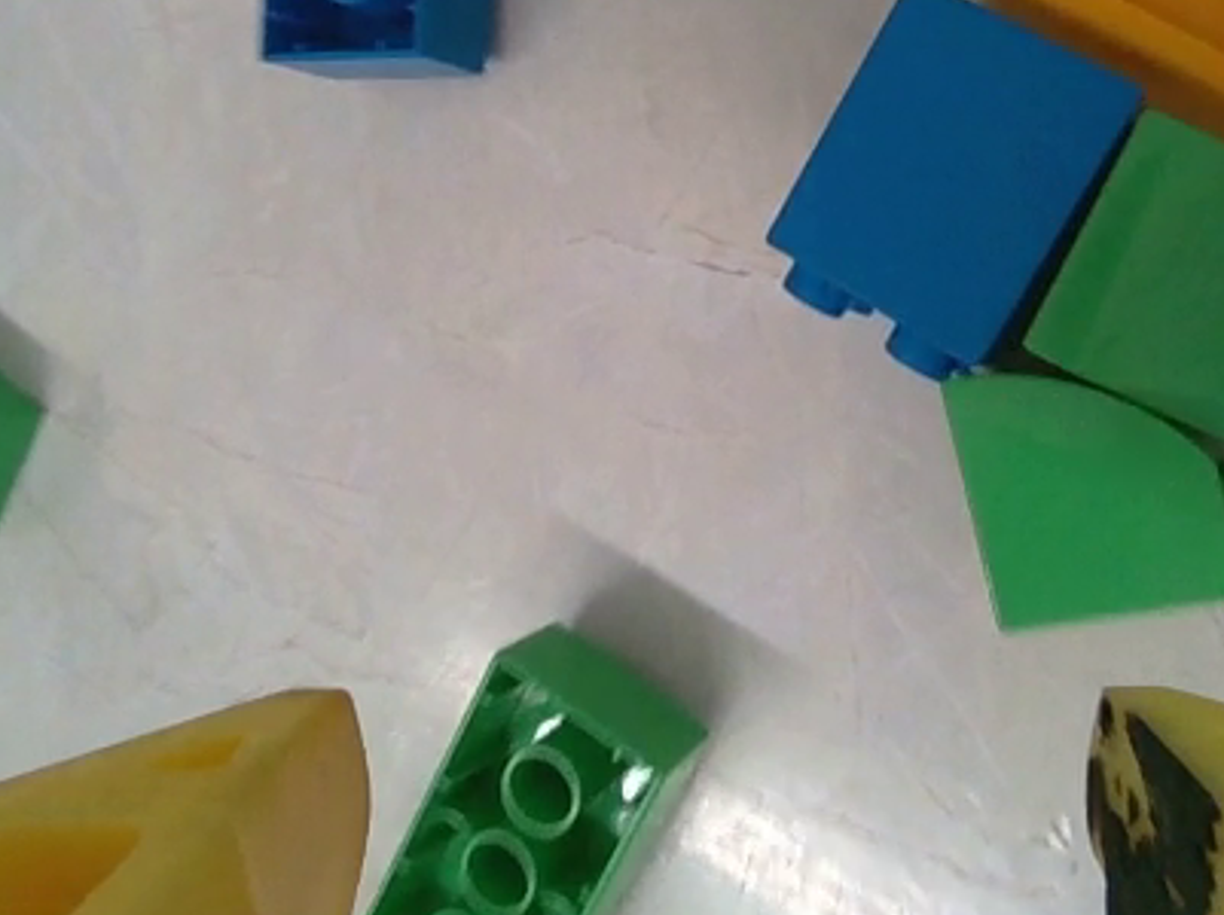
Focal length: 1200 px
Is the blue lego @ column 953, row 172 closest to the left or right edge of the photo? right
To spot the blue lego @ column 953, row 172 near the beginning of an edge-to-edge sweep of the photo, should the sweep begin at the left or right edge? right
